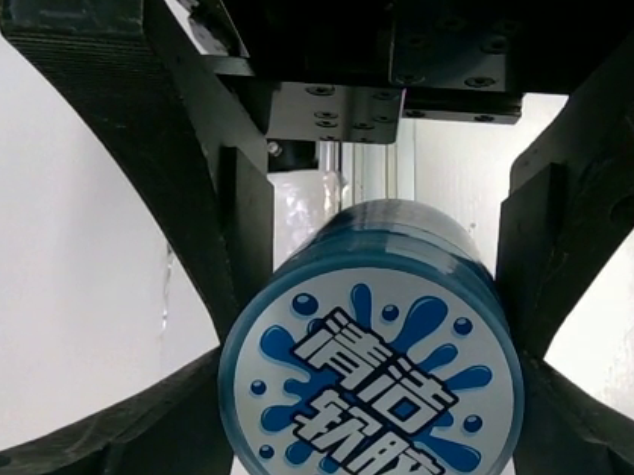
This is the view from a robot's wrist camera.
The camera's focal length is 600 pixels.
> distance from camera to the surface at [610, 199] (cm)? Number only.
11.2
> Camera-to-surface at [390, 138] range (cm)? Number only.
17.1
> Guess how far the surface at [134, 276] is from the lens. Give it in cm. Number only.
54.4
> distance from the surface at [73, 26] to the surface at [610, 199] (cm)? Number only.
9.6
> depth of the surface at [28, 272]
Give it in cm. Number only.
58.7
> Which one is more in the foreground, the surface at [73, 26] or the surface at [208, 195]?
surface at [73, 26]
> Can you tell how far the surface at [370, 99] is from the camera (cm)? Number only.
14.4
